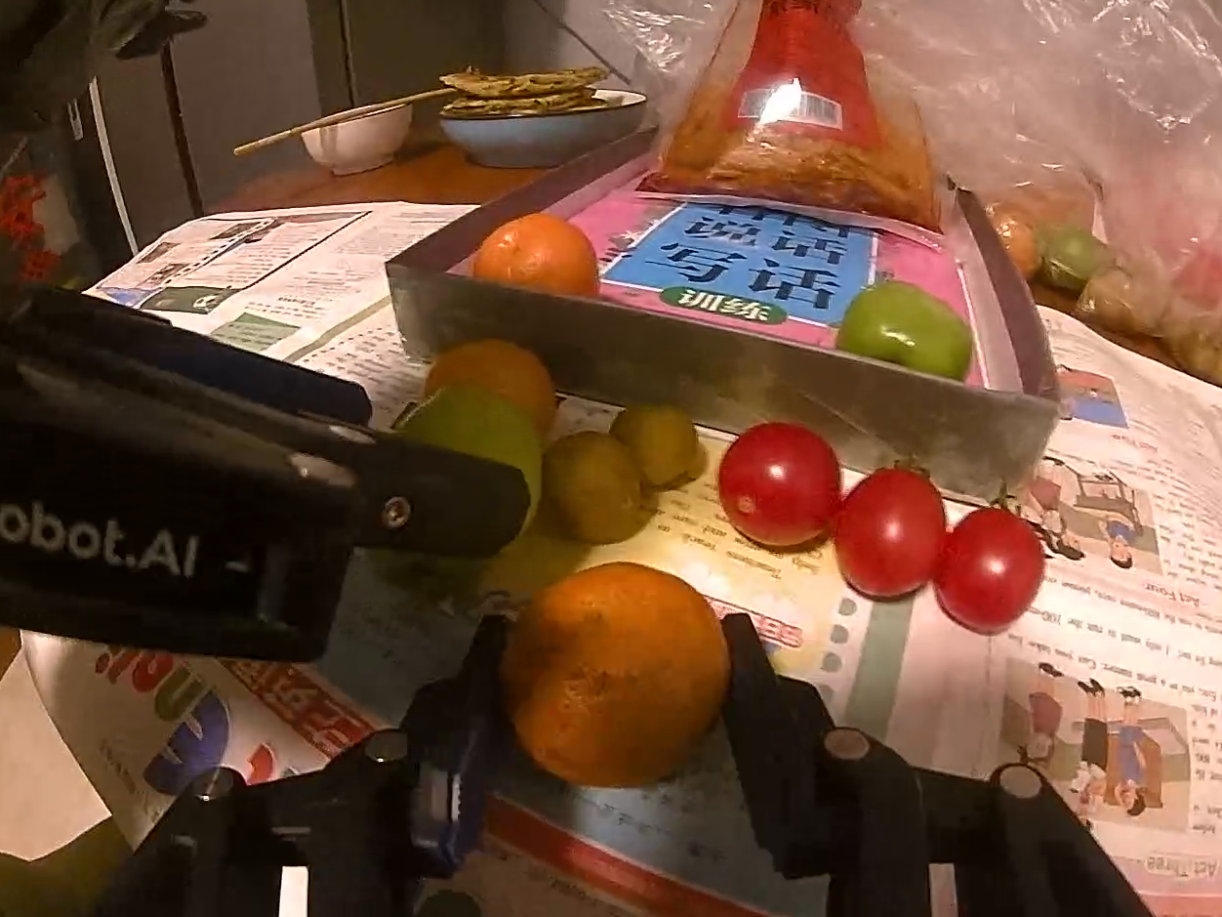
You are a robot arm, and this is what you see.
Of the red tomato at (780,475) and the orange at (617,655), the one nearer the lens is the orange.
The span of the red tomato at (780,475) from edge to edge is 0.030 meters.
